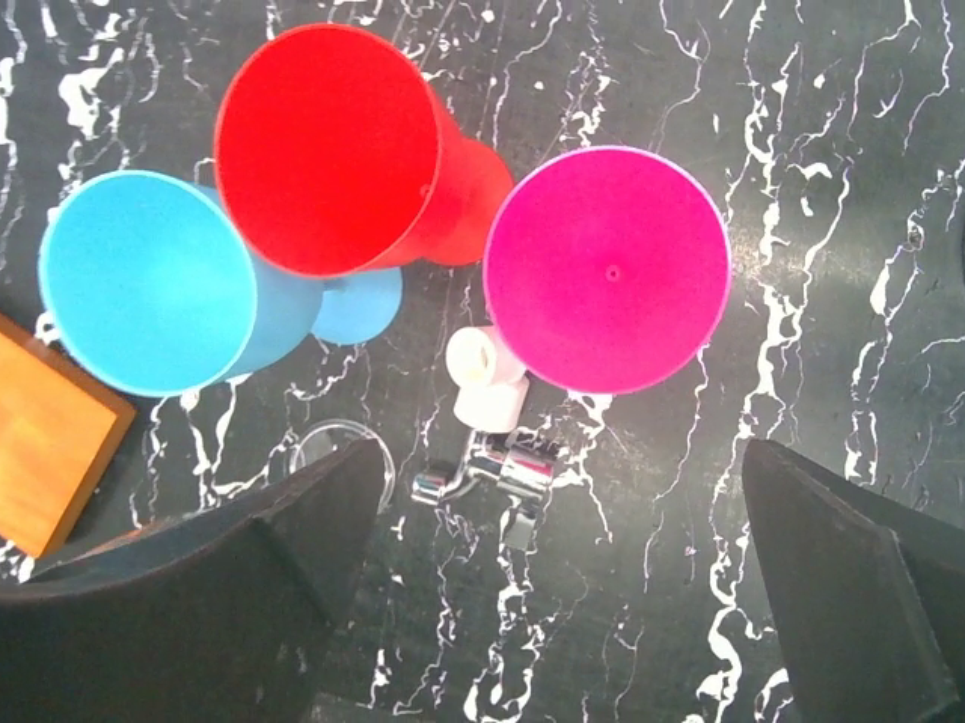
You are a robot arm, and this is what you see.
(1) With respect to the image's vertical axis, is the blue cup at [180, 312] displaced down or up from the red cup at [362, 189]?
Solution: down
(2) is the blue cup at [180, 312] left or right of the red cup at [362, 189] in this picture?
Solution: left
(3) The pink bowl at [561, 237]: which way does the blue cup at [180, 312] have to move to get there, right or left?
Solution: right
(4) Does the pink bowl at [561, 237] have a width above 20 cm? (Y/N)
Solution: N.
